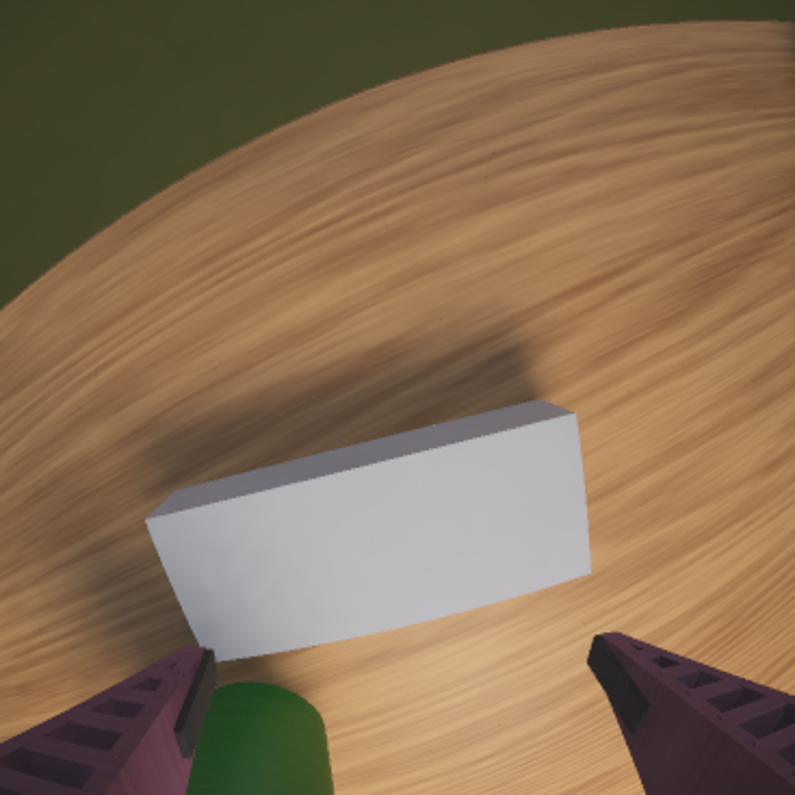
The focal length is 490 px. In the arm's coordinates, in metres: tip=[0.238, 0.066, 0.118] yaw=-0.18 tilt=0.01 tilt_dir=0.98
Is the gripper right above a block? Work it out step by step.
Block: pixel (380, 531)
Where the gripper would land: (384, 522)
Error right in the picture ~ -0.001 m
Error up in the picture ~ -0.003 m
Picture right, in the arm's axes = (cos(yaw), sin(yaw)) = (cos(-0.18), sin(-0.18)) = (0.984, -0.179)
Picture up, in the arm's axes = (-sin(yaw), cos(yaw)) = (0.179, 0.984)
Move = error right * picture right + error up * picture up = -0.001 * (0.984, -0.179) + (-0.003) * (0.179, 0.984) = (-0.002, -0.003) m
Goal = tip + move = (0.238, 0.066) + (-0.002, -0.003) = (0.236, 0.063) m
Length of the move = sqrt((-0.002)**2 + (-0.003)**2) = 0.004 m
Lined up (within 0.02 m)? 0.004 < 0.02, so yes
